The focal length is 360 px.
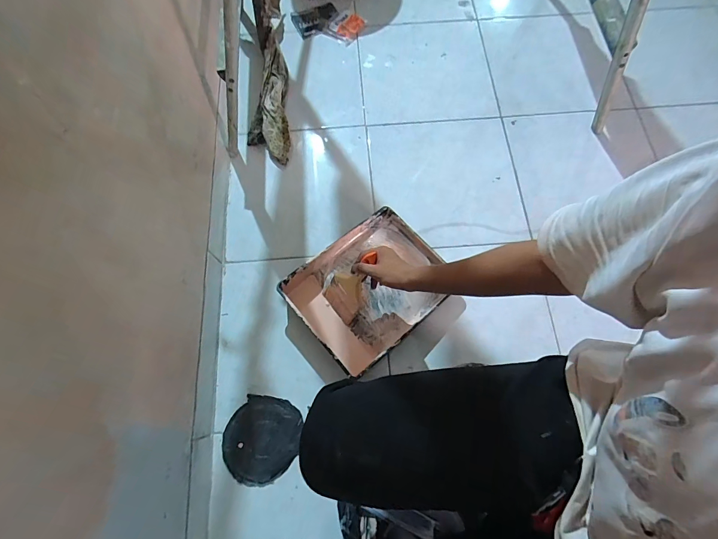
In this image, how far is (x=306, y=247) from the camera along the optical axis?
0.905 m

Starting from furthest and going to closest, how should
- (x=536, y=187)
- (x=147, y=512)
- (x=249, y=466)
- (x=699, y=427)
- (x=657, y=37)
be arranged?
(x=657, y=37) → (x=536, y=187) → (x=249, y=466) → (x=147, y=512) → (x=699, y=427)

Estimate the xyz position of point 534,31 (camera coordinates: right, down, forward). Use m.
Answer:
(0.557, -0.756, 1.134)

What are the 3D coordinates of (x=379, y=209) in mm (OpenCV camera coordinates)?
(53, -154, 912)

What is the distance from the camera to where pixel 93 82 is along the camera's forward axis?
482 millimetres

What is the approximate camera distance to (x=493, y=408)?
0.470 metres

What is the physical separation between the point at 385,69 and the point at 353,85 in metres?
0.109

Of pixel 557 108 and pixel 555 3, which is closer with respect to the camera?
pixel 557 108

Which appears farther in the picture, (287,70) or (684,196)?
(287,70)

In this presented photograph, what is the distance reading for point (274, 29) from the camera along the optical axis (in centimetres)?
104.9

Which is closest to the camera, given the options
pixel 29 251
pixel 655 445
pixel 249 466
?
pixel 655 445

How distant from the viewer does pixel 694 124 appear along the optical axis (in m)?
1.014

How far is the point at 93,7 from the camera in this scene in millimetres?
493

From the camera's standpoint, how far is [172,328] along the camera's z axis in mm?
652

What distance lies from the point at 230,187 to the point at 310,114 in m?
0.316

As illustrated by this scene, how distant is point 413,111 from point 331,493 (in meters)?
0.954

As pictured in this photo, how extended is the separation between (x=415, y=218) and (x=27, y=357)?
0.781 meters

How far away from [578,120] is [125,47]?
1.094 m

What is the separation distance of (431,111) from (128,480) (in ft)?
3.490

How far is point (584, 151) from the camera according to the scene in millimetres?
974

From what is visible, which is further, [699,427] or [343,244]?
[343,244]

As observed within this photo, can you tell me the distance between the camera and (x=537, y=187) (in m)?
0.956

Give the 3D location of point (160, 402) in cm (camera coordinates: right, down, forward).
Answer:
(-32.9, 22.0, 59.0)
